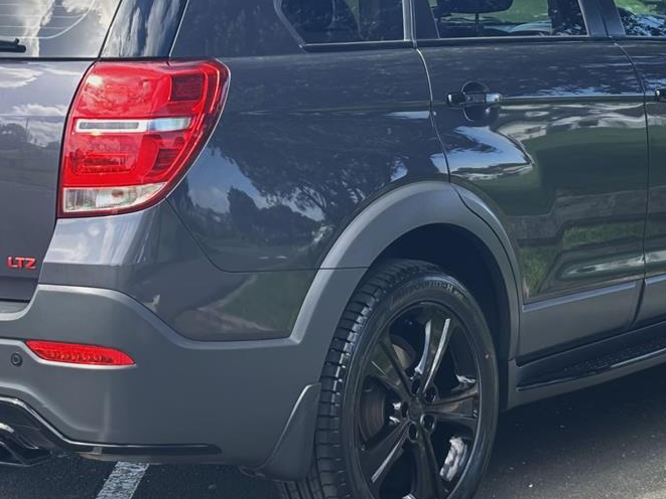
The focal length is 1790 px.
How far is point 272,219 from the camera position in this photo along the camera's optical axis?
437 centimetres

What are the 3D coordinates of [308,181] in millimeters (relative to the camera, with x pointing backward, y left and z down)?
(-4446, 60, -169)

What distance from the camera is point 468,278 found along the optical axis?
17.0 feet

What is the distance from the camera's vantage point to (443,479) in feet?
16.4

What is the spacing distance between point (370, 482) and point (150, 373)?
0.78 metres

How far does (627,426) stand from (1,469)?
2.13m

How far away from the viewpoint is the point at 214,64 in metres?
4.31

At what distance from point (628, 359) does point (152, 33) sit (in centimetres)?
214

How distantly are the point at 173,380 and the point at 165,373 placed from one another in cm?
3

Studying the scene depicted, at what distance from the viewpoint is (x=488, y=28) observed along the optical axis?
5.16 metres

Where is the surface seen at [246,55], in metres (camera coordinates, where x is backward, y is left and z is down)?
(-4.40, 0.21, -0.48)

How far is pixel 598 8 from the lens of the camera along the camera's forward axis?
5.55 m

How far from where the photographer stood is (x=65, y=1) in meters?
4.35

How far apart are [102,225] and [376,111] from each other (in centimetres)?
87

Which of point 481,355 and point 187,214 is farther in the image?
point 481,355

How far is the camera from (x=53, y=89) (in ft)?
13.9

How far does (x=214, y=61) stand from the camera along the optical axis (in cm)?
432

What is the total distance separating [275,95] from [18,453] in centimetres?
109

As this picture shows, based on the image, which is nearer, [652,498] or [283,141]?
[283,141]

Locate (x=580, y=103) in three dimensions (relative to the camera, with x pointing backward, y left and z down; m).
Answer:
(-5.30, -0.73, -0.43)
